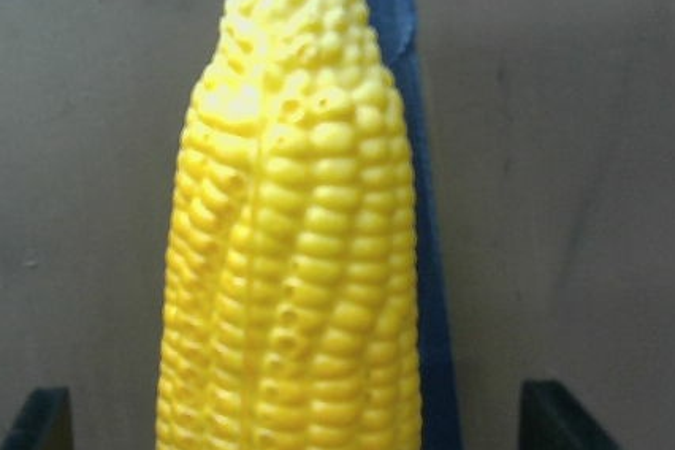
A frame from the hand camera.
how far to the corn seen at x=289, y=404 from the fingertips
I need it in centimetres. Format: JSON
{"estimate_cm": 4.6}
